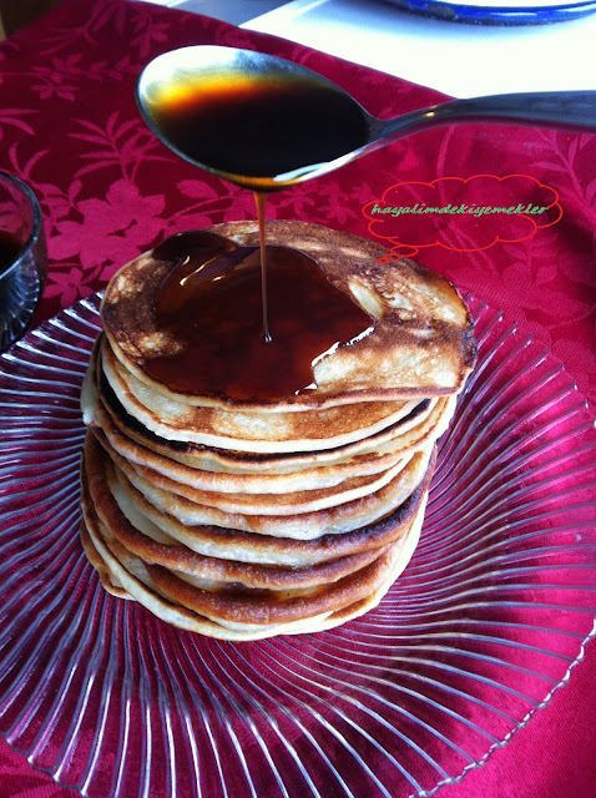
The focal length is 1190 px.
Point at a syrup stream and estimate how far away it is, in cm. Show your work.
Pixel: (263, 259)
Edges: (259, 191), (266, 343)
Size in the image = √((266 − 259)² + (343 − 191)²) = 152 px
True size ≈ 4.3 cm
Depth = focal length × true size ÷ size in the image = 1190 × 4.3 ÷ 152 = 33.7 cm
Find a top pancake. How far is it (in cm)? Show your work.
Pixel: (344, 373)
Edges: (102, 306), (471, 333)
Size in the image = √((471 − 102)² + (333 − 306)²) = 370 px
True size ≈ 10.7 cm
Depth = focal length × true size ÷ size in the image = 1190 × 10.7 ÷ 370 = 34.4 cm
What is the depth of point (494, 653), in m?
0.322
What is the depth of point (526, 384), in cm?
38.9
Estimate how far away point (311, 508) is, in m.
0.321
